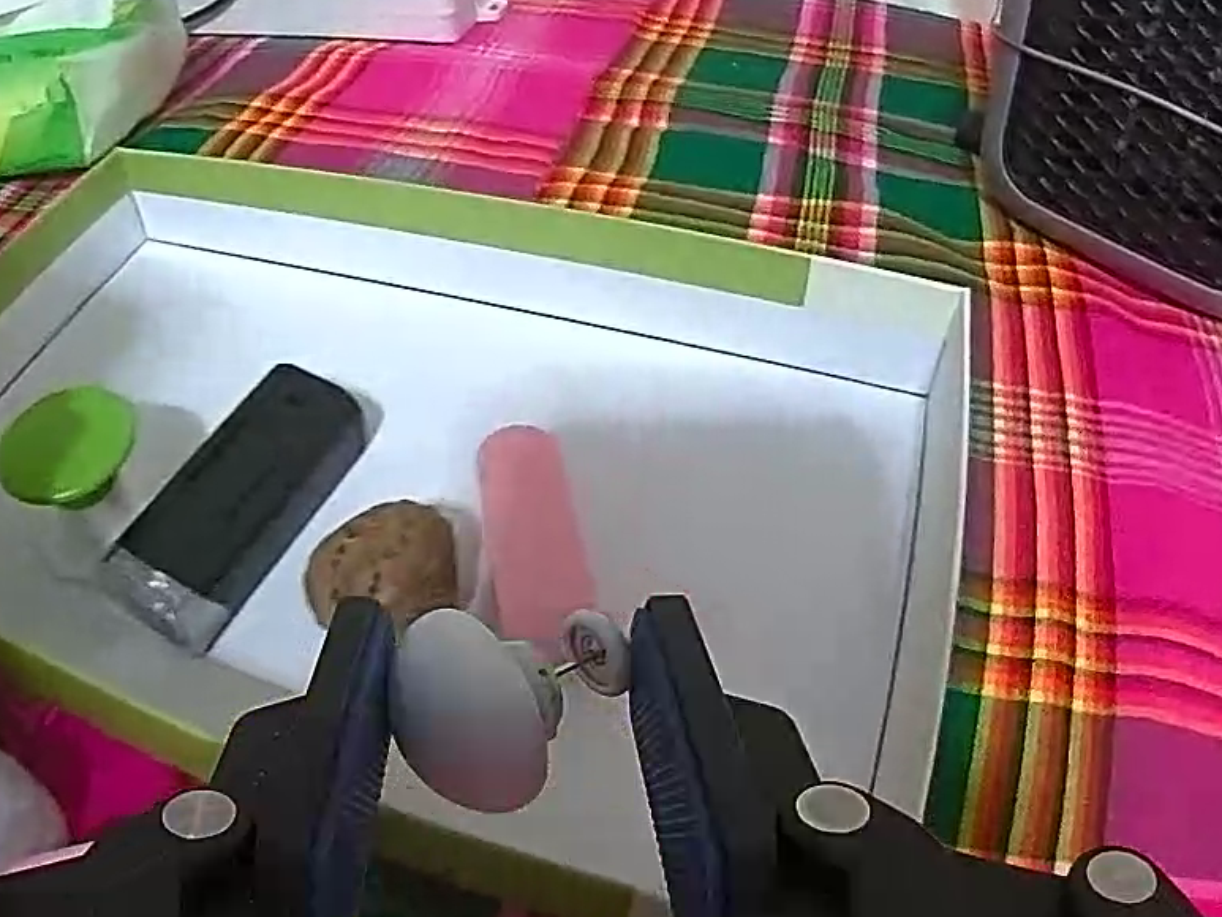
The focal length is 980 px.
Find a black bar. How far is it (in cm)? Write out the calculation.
Position in the image: (255, 492)
Edges: (187, 459), (291, 542)
Span in the image = √((291 − 187)² + (542 − 459)²) = 133 px
Physical span ≈ 2.8 cm
Distance = focal length × physical span ÷ span in the image = 980 × 2.8 ÷ 133 = 20.6 cm
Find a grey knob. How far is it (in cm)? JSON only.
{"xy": [468, 713], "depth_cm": 10.5}
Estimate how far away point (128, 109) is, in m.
0.340
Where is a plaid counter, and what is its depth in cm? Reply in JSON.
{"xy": [1219, 524], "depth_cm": 19.3}
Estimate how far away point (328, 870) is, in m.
0.074
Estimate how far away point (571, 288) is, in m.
0.245
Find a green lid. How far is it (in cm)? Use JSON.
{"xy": [65, 443], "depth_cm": 19.4}
